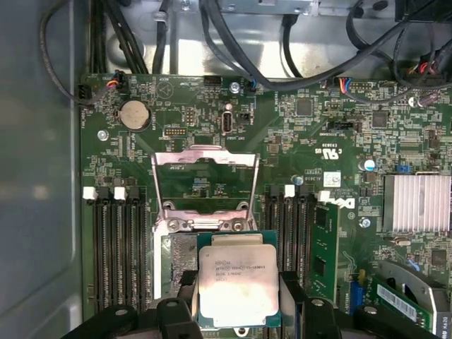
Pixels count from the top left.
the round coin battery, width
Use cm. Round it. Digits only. 2
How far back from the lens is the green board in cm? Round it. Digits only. 21
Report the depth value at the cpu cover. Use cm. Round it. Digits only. 20
